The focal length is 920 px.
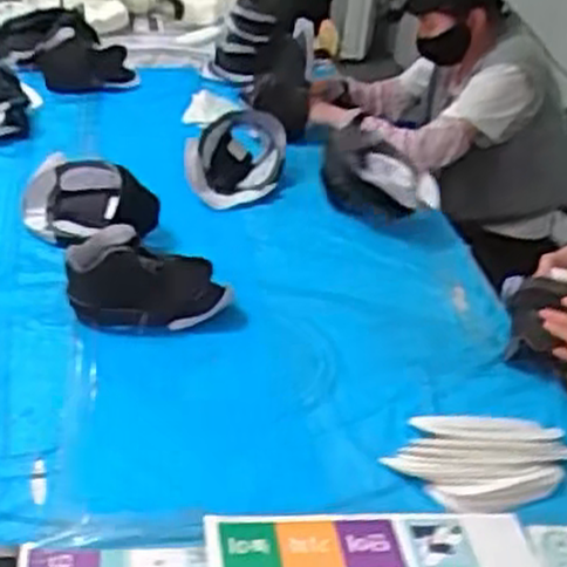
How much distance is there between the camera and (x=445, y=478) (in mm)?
1224

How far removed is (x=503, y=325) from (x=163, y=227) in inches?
25.42

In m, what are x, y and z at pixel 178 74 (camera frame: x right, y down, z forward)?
(-0.311, -0.606, 2.780)

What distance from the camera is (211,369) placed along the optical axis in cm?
147.8

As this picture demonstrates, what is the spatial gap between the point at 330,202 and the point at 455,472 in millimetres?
850

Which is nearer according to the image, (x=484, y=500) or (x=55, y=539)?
(x=55, y=539)

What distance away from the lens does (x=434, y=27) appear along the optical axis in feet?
7.467

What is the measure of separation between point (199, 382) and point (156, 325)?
12.8 centimetres

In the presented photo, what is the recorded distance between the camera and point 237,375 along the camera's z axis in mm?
1451

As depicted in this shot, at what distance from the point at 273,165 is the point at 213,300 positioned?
2.309ft

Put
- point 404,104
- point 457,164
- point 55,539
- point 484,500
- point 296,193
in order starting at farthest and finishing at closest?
point 404,104 → point 457,164 → point 296,193 → point 484,500 → point 55,539

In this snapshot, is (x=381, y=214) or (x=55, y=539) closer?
(x=55, y=539)

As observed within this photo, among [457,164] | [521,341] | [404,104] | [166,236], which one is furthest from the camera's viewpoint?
[404,104]

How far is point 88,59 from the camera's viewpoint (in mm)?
2549

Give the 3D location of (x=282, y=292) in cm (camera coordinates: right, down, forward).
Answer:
(-0.2, 1.7, 171.5)

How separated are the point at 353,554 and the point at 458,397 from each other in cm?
45.1

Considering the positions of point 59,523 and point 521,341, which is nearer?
point 59,523

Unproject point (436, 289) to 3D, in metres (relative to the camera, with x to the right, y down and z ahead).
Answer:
(0.271, 0.015, 1.730)

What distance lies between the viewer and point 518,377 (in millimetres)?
1506

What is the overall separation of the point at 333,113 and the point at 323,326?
980 millimetres

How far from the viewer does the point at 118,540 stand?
109.1cm

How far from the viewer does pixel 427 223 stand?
1.888m

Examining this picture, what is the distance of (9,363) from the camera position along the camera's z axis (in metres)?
1.393
